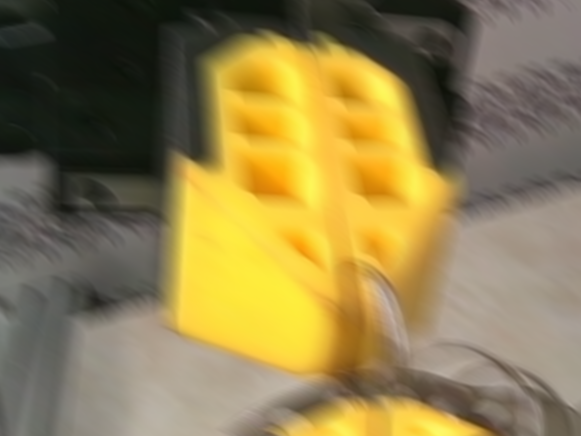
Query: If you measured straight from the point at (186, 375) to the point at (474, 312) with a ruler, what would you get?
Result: Looks like 9.3 in.
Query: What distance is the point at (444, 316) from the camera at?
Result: Around 24.0 in.
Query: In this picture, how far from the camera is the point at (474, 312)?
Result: 23.9 in.
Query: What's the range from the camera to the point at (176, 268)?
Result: Estimated at 5.1 in.
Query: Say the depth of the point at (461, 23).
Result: Maybe 7.4 in.
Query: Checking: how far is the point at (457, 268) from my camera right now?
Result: It's 25.9 in away.
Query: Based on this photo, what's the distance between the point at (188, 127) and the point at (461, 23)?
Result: About 3.6 in, straight-line.
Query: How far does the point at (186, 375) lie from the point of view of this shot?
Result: The depth is 24.4 in.
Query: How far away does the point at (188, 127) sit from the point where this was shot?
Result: Approximately 5.1 in.
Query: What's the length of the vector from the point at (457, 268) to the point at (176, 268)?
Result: 21.9 in or so.
